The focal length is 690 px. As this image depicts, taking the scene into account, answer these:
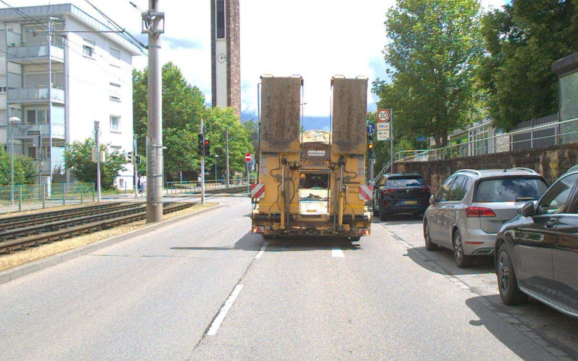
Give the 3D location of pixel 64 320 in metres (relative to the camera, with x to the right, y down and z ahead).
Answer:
(-2.36, 1.41, 7.35)

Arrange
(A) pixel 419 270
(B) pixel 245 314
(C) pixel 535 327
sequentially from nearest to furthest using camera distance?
(C) pixel 535 327 → (B) pixel 245 314 → (A) pixel 419 270

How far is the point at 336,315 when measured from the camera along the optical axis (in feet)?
24.9

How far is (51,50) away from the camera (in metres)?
52.6

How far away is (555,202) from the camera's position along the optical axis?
7.24 meters

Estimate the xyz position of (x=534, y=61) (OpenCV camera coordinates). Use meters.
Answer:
(8.47, -3.91, 23.23)

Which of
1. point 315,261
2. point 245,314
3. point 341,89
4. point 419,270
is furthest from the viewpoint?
point 341,89

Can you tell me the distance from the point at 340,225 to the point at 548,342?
26.1ft

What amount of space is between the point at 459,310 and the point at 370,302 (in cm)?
118

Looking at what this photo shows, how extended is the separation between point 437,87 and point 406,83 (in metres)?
2.06

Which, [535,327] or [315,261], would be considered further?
[315,261]

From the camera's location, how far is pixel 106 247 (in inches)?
561

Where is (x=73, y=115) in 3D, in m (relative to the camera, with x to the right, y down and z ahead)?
(-16.91, -4.87, 54.62)

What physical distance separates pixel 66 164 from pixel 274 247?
41709 millimetres

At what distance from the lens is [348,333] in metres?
6.69

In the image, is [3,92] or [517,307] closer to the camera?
[517,307]

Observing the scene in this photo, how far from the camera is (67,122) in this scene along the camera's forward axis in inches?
2142

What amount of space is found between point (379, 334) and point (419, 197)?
1666 cm

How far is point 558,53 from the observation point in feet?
77.2

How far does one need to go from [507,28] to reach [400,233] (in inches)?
473

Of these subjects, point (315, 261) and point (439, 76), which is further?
point (439, 76)

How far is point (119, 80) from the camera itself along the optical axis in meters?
61.8

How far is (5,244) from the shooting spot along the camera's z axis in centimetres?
1737
